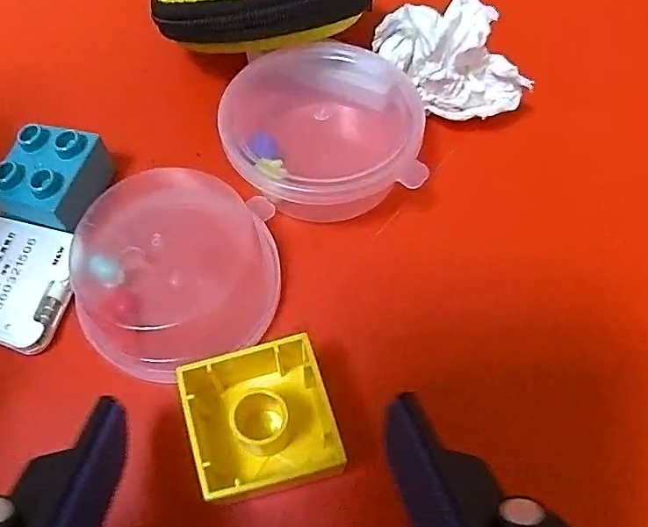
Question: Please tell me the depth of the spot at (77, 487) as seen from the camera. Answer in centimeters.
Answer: 7.8 centimeters

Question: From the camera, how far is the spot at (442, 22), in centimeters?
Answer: 15.2 centimeters

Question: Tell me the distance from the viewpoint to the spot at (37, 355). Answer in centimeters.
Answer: 14.1 centimeters

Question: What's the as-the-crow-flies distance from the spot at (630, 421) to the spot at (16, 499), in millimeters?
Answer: 150 millimeters

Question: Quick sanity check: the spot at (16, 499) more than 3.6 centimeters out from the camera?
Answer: yes

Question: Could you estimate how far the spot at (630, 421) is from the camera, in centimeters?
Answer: 13.1 centimeters

